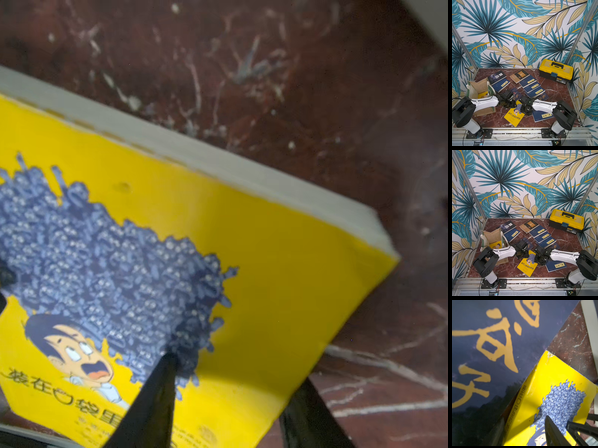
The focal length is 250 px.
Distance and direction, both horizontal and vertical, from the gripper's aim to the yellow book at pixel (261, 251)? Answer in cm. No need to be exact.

right: 1 cm, up: 5 cm

